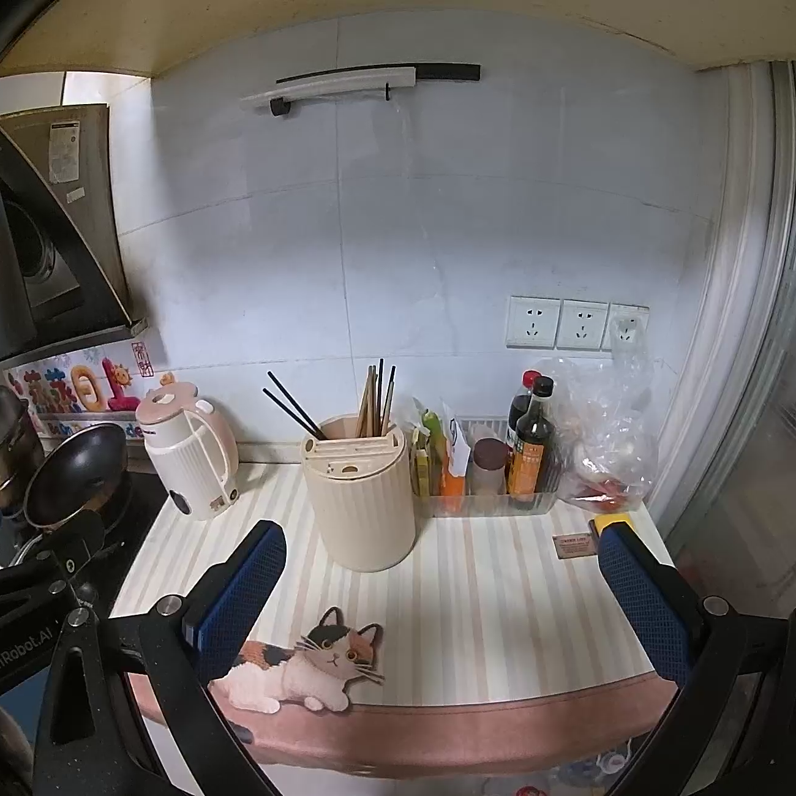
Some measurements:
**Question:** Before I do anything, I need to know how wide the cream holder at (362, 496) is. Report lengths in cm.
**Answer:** ~14 centimetres

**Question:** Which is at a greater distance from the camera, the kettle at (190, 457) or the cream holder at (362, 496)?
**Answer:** The kettle

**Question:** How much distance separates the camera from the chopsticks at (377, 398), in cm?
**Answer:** ~52 centimetres

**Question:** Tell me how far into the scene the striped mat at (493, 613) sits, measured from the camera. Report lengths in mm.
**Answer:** ~492 millimetres

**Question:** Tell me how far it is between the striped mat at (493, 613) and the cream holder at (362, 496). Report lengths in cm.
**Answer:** ~26 centimetres

